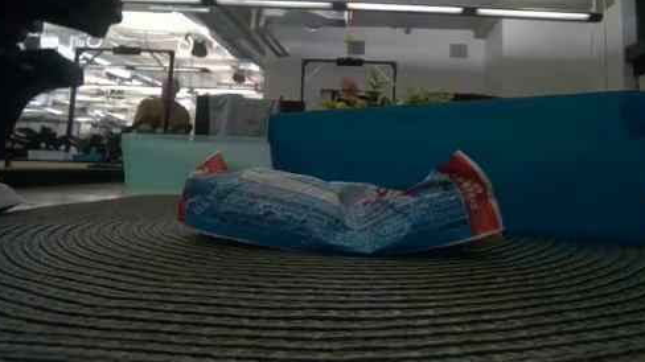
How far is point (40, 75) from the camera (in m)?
0.288
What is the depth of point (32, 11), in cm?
27.2
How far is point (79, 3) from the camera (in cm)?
25.2
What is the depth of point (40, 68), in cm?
32.8
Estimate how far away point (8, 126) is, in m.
0.277
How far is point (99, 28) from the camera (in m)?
0.277
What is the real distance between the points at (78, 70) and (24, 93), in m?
0.052
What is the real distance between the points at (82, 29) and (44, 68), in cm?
8.0
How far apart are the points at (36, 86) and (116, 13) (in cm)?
7.3
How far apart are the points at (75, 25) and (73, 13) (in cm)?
2.4
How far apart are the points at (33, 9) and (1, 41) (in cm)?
3.1
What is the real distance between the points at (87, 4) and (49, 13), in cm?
3.4
